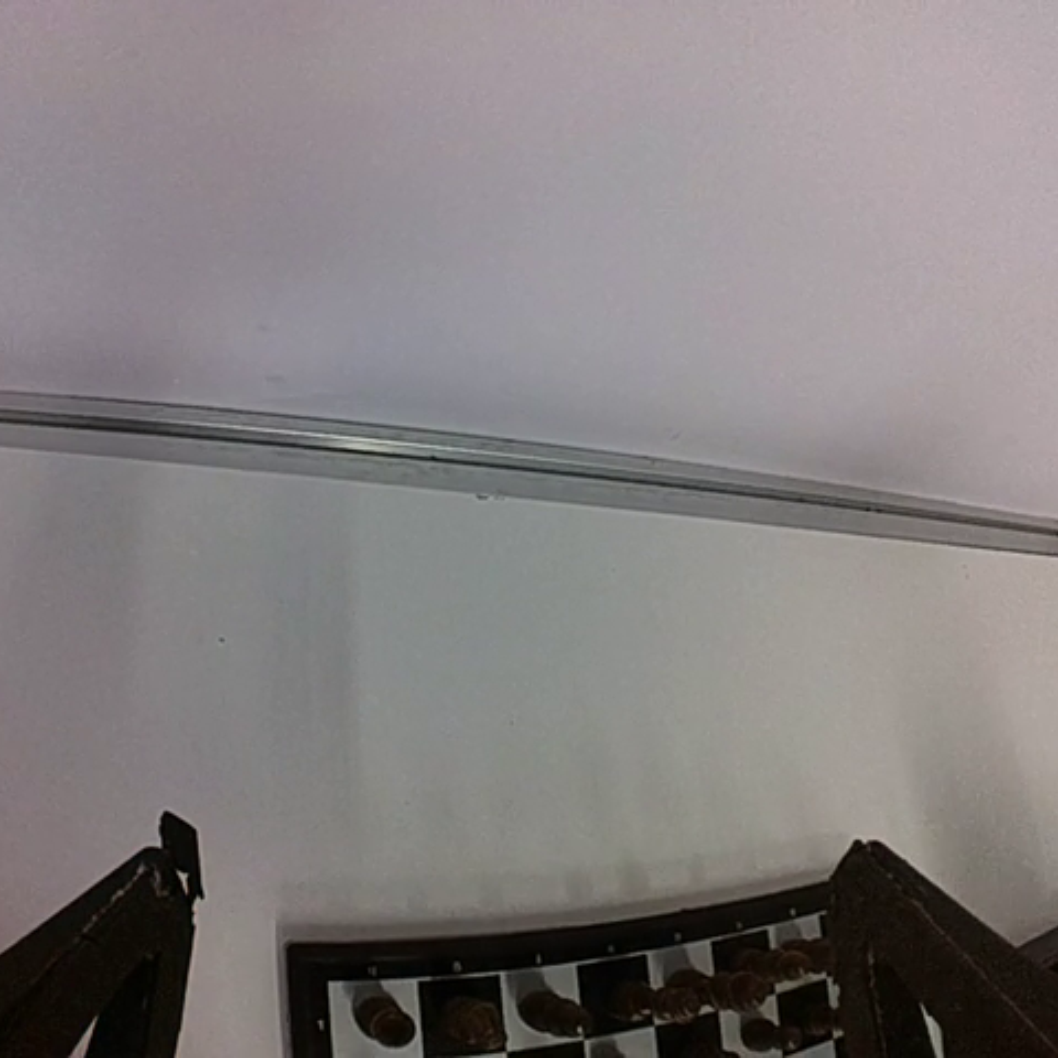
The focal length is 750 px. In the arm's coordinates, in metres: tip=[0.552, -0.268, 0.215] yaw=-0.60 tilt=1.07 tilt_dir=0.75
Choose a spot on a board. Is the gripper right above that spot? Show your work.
Board: at (580, 964)
Spot straight below the gripper: (312, 925)
Error right in the picture ~ 0.102 m
Error up in the picture ~ -0.013 m
Picture right, in the arm's axes = (cos(yaw), sin(yaw)) = (cos(-0.60), sin(-0.60)) = (0.825, -0.565)
Picture up, in the arm's axes = (-sin(yaw), cos(yaw)) = (0.565, 0.825)
Move = error right * picture right + error up * picture up = 0.102 * (0.825, -0.565) + (-0.013) * (0.565, 0.825) = (0.077, -0.068) m
Goal = tip + move = (0.552, -0.268) + (0.077, -0.068) = (0.629, -0.336) m
Distance to move = sqrt(0.077**2 + (-0.068)**2) = 0.103 m
Lined up (within 0.02 m)? 0.103 >= 0.02, so no
